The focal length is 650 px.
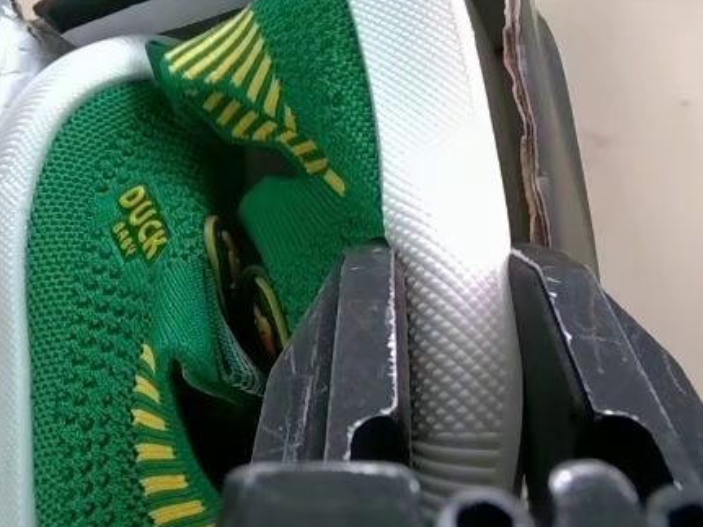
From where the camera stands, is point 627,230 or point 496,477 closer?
point 496,477

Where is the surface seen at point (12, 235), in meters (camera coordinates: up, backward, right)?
(0.005, -0.118, -0.060)

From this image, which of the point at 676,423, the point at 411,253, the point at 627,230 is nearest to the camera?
the point at 676,423

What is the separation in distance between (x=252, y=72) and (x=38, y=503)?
8.1 centimetres

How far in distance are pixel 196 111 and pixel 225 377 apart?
0.175ft

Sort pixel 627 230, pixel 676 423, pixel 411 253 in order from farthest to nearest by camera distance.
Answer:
pixel 627 230
pixel 411 253
pixel 676 423

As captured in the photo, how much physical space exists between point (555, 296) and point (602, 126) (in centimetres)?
12.3

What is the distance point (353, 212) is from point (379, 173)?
10mm

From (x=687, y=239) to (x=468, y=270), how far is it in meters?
0.103

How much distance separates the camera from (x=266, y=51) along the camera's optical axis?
0.121 meters

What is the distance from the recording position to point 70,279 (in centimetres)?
11.8

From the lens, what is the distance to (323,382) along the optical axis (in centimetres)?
6.7

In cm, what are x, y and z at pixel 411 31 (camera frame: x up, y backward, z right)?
(3.7, -10.2, 1.0)

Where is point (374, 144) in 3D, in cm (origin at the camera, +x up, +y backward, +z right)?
(1.9, -10.2, 0.4)

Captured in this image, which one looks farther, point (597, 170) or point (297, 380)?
point (597, 170)

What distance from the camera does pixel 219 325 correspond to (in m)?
0.126

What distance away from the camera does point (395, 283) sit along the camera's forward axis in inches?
3.26

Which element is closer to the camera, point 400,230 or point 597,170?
point 400,230

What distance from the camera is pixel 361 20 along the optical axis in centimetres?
10.5

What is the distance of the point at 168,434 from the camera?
113 millimetres

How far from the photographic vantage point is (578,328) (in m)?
0.069

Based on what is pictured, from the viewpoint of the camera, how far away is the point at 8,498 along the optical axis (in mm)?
105

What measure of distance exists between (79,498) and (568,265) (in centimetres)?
8.3
